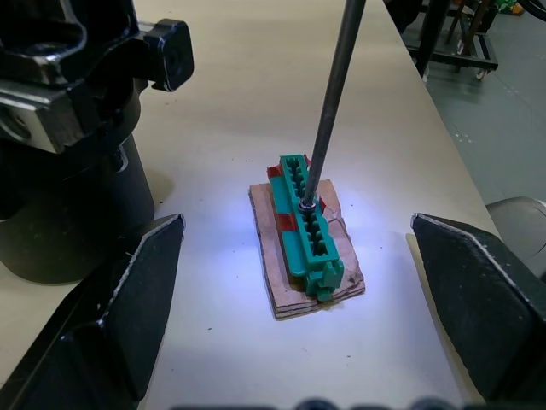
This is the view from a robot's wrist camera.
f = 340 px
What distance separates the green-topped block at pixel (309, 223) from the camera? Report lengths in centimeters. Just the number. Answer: 9.3
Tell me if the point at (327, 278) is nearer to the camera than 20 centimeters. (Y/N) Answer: Y
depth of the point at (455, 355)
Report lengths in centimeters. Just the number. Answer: 8.4
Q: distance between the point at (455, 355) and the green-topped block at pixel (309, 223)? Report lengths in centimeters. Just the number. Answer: 5.0
